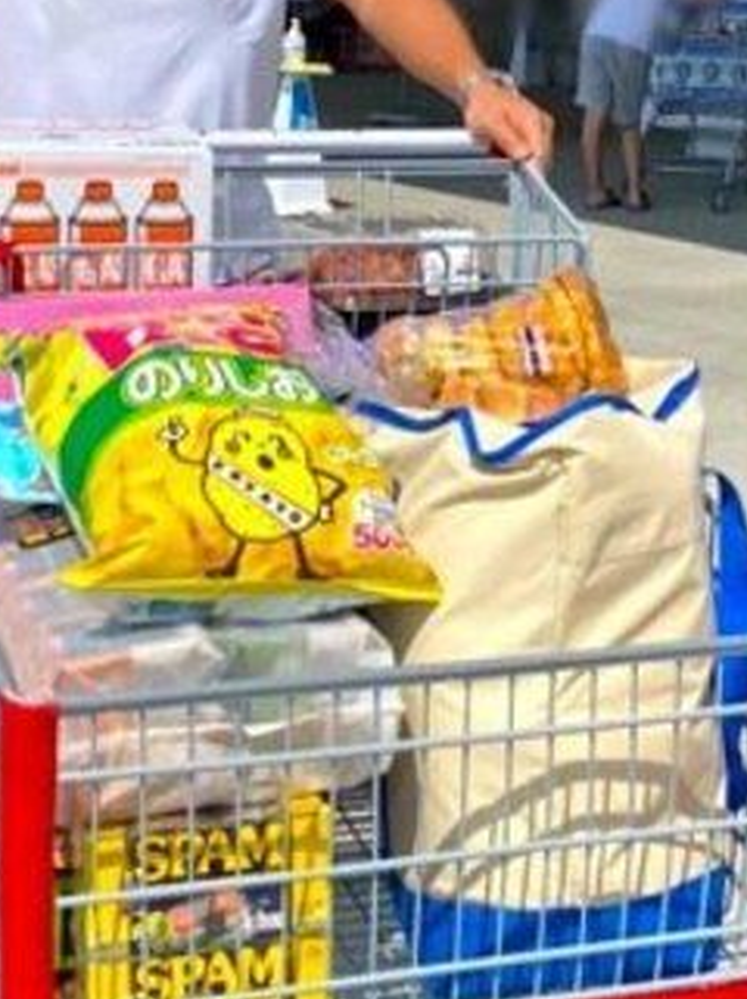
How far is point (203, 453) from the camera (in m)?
1.87
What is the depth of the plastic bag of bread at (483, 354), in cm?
231.8
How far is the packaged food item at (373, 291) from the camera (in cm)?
287.3
